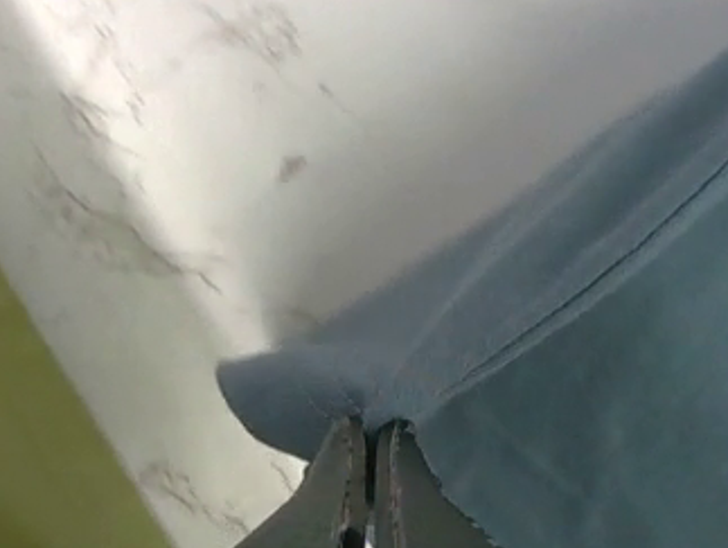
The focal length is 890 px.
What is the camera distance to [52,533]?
0.219 metres

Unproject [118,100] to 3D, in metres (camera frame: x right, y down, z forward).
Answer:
(-0.081, -0.057, 0.296)

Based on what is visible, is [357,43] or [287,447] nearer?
[287,447]

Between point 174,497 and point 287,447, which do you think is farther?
point 174,497

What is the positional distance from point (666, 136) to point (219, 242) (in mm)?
142

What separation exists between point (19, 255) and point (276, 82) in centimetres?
10.5

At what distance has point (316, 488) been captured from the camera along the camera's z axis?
110 mm

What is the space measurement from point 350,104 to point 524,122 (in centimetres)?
5.5

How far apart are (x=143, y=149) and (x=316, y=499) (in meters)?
0.212

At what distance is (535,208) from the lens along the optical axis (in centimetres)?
26.5

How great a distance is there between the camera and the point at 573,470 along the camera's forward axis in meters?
0.264

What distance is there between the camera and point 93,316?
0.980 feet

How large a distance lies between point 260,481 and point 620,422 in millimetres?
118

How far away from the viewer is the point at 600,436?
0.860 feet

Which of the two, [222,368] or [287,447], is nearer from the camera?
[287,447]

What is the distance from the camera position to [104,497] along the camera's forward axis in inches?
10.44

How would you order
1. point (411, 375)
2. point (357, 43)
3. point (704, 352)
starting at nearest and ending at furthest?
point (411, 375) < point (704, 352) < point (357, 43)

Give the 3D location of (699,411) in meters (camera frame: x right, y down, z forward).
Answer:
(0.101, 0.041, 0.261)

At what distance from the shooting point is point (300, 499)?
0.106 m

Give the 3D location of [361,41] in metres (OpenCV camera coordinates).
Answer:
(-0.001, -0.073, 0.284)

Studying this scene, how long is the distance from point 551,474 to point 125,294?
0.150 metres

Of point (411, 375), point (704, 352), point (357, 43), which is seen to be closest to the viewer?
point (411, 375)

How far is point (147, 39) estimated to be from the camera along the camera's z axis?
294mm
